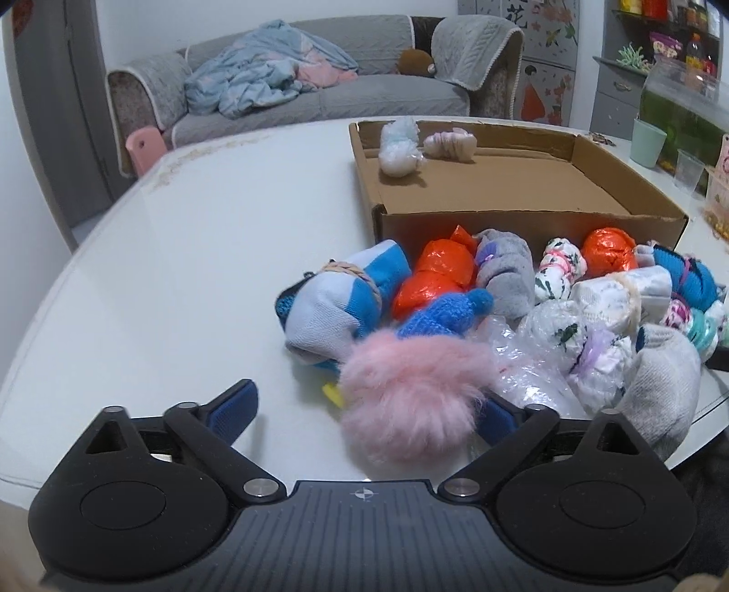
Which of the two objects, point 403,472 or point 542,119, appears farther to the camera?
point 542,119

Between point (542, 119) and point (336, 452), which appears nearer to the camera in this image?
point (336, 452)

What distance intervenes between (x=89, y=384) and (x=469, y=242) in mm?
279

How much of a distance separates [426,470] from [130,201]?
0.49m

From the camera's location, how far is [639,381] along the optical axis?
0.357ft

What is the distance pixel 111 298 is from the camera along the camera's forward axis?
0.24 metres

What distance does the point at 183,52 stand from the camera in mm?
1193

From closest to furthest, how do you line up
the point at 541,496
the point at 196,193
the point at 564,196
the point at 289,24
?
the point at 541,496 → the point at 564,196 → the point at 196,193 → the point at 289,24

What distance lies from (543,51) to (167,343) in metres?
1.85

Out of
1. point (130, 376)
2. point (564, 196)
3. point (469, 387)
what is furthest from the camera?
point (564, 196)

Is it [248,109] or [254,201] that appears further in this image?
[248,109]

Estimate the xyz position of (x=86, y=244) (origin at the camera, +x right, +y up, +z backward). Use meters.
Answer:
(-0.350, 0.083, -0.318)

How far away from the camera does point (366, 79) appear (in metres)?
1.26

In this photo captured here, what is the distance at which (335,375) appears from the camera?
0.598ft

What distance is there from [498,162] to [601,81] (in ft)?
4.90

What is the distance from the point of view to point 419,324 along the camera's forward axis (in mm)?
148

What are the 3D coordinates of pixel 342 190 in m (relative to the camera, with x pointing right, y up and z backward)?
(-0.023, 0.124, -0.339)

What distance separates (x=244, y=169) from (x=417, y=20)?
5.345 feet

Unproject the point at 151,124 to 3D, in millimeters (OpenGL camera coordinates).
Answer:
(-817, 714, -978)

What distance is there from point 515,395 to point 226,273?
22.1 centimetres

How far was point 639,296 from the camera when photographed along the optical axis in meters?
0.16

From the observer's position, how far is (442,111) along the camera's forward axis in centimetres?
113.3

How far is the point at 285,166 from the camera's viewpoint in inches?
15.79
